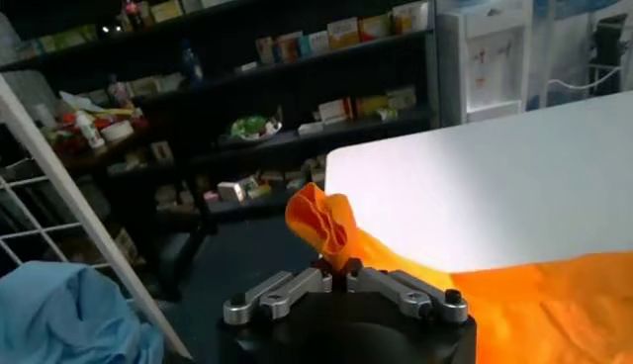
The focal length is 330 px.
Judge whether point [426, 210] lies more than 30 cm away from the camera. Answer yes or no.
Yes.

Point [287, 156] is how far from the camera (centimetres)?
About 207.7 cm.

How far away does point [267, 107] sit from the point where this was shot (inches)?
75.3 in.

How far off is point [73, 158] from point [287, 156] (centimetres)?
Roughly 112.4 cm in a straight line.

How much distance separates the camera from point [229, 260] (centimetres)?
About 181.4 cm from the camera.

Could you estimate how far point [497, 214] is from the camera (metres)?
0.386 m, roughly.

